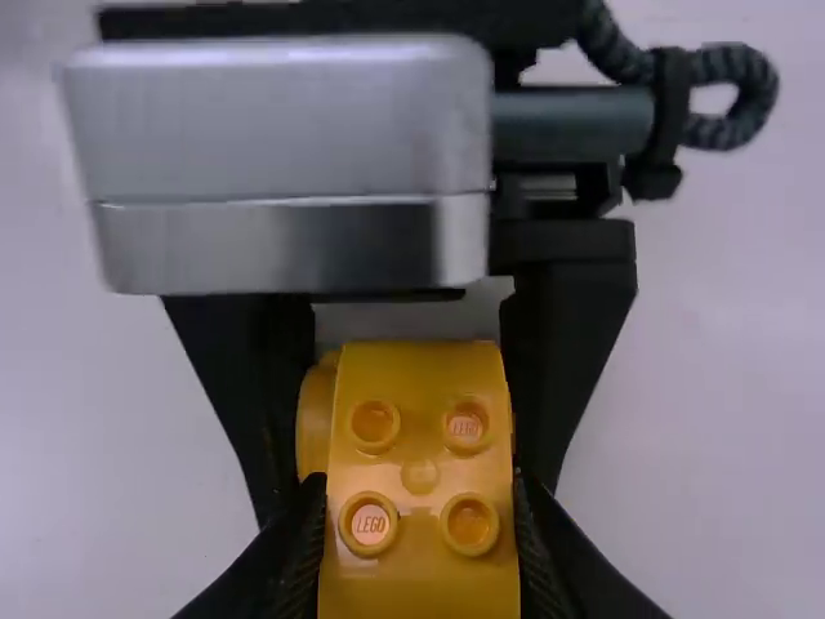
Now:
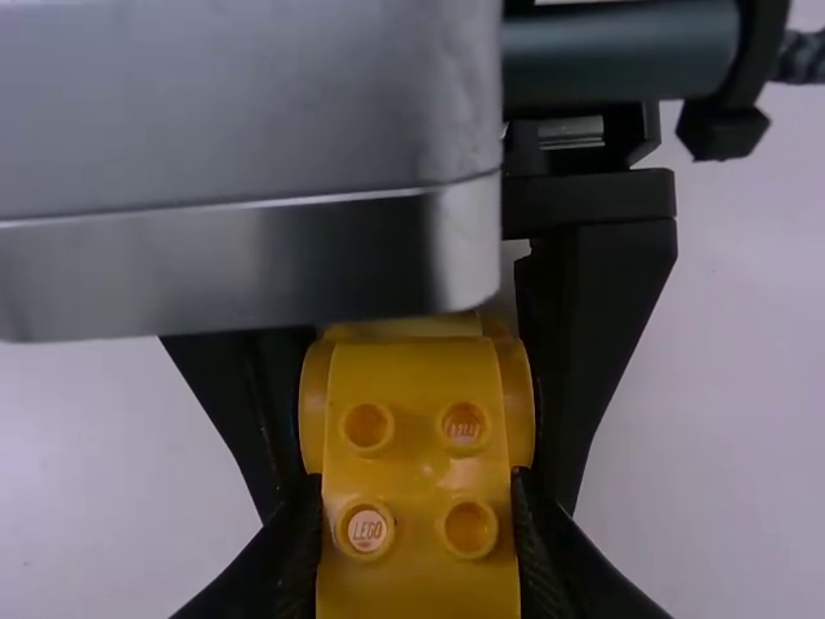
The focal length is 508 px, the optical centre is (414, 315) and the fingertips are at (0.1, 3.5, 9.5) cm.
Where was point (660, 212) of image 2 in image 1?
[622, 254]
